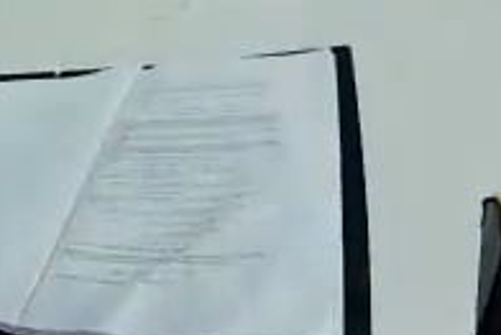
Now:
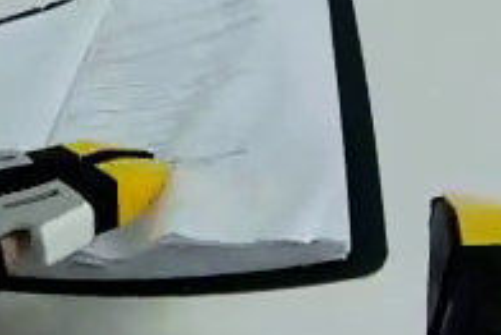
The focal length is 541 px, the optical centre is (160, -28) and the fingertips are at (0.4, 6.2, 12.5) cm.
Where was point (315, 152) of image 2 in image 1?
[316, 264]
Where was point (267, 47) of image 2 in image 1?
[281, 164]
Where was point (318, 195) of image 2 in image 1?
[316, 303]
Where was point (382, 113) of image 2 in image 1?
[375, 238]
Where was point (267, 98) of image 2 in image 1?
[275, 210]
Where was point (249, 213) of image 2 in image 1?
[251, 312]
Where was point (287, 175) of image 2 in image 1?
[288, 282]
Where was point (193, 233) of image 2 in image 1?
[198, 324]
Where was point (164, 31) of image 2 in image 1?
[184, 131]
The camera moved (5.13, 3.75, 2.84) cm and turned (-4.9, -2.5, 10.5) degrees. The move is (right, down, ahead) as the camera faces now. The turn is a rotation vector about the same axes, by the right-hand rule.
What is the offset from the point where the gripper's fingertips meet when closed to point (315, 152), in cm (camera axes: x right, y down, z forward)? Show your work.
In image 1: (316, 264)
Lens distortion: too large to triangulate
Depth by eye ~ 23.6 cm
Right of the camera ~ 7.2 cm
Down from the camera ~ 8.4 cm
Offset = (right, down, depth) - fingertips = (7.2, 8.4, 23.6) - (0.4, 6.2, 12.5) = (6.8, 2.2, 11.1) cm
Between the fingers? no
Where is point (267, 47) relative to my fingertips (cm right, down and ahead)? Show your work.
In image 1: (281, 164)
Lens distortion: too large to triangulate
Depth by eye ~ 32.1 cm
Right of the camera = (x - centre x) * depth / focal length = (267 - 160) * 32.1 / 541 = 6.3 cm
Down from the camera = (y - centre y) * depth / focal length = (47 - (-28)) * 32.1 / 541 = 4.5 cm
Offset = (right, down, depth) - fingertips = (6.3, 4.5, 32.1) - (0.4, 6.2, 12.5) = (5.9, -1.7, 19.6) cm
Between the fingers? no
